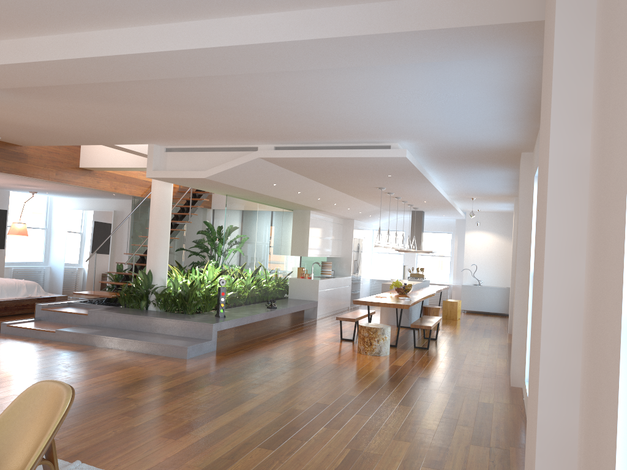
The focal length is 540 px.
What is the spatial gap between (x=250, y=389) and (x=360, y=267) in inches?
367

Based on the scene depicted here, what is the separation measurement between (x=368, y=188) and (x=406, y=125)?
12.5ft

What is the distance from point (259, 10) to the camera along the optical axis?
3.12m

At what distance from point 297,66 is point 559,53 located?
6.49 ft

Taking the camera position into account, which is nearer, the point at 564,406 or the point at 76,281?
the point at 564,406

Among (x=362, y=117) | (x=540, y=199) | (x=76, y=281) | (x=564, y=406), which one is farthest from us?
(x=76, y=281)

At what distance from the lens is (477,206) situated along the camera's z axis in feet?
43.1

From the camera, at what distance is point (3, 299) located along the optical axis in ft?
30.6

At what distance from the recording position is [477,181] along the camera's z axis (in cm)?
887

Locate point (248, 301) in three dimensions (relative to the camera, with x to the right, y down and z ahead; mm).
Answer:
(-1178, 1200, 9810)

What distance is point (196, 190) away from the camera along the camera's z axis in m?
11.6

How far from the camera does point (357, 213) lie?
42.3 ft

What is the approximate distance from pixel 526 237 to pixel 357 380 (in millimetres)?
2539

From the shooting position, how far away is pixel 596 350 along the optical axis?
152 centimetres

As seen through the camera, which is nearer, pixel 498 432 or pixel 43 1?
pixel 43 1

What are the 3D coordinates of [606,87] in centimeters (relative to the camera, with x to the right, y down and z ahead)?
(84, -42, 155)

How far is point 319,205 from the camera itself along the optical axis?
10647mm

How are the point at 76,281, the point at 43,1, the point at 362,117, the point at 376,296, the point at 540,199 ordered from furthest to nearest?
the point at 76,281, the point at 376,296, the point at 362,117, the point at 43,1, the point at 540,199

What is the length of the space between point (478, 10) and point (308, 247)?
29.3ft

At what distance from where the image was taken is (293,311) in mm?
10065

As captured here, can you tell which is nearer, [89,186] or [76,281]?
[89,186]

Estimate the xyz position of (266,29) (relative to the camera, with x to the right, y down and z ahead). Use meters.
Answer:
(-0.28, -1.20, 3.15)

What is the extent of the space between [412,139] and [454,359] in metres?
3.43
